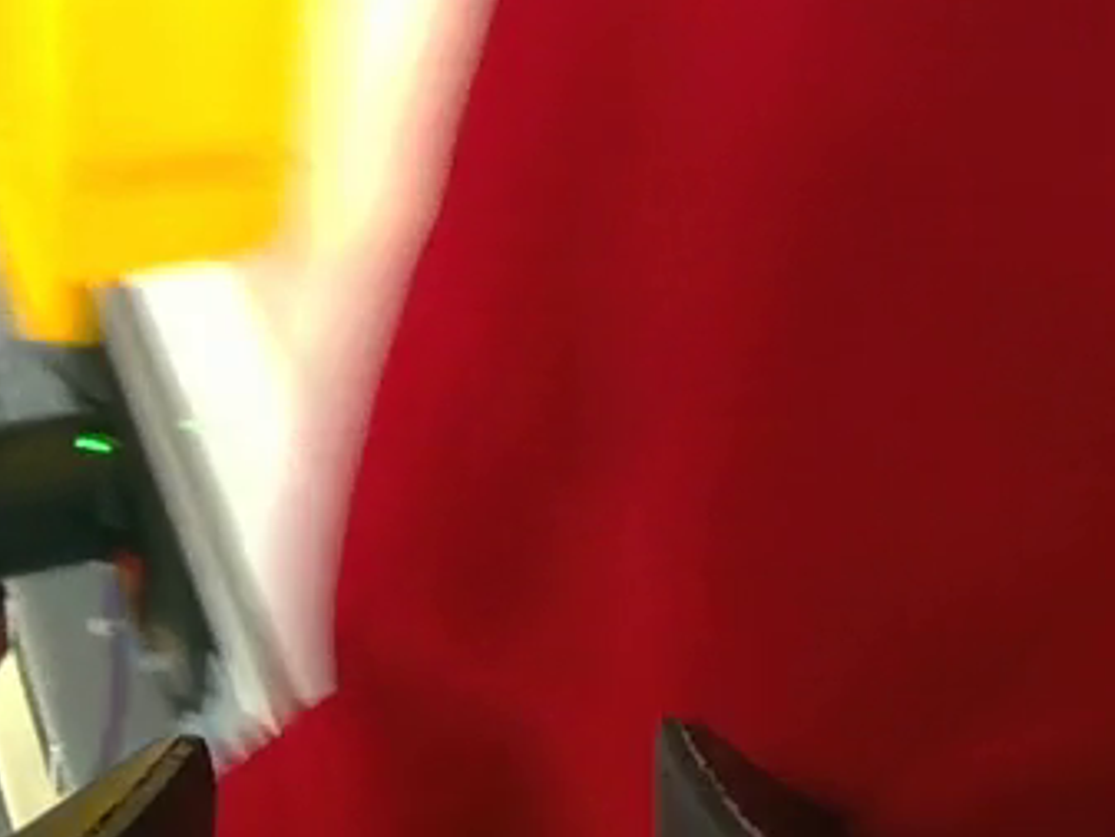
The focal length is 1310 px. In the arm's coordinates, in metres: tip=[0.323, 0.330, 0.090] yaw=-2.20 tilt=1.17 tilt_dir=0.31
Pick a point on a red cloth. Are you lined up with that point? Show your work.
Red cloth: pixel (957, 355)
Spot straight below the gripper: (760, 682)
Gap right in the picture: about 0.030 m
Gap up in the picture: about 0.045 m
Picture right, in the arm's axes = (cos(yaw), sin(yaw)) = (cos(-2.20), sin(-2.20)) = (-0.589, -0.808)
Picture up, in the arm's axes = (-sin(yaw), cos(yaw)) = (0.808, -0.589)
Move = gap right * picture right + gap up * picture up = 0.030 * (-0.589, -0.808) + 0.045 * (0.808, -0.589) = (0.019, -0.051) m
New position = tip + move = (0.323, 0.330) + (0.019, -0.051) = (0.342, 0.279) m
Length of the move = sqrt(0.019^2 + (-0.051)^2) = 0.054 m
Lined up (within 0.02 m)? 0.054 >= 0.02, so no
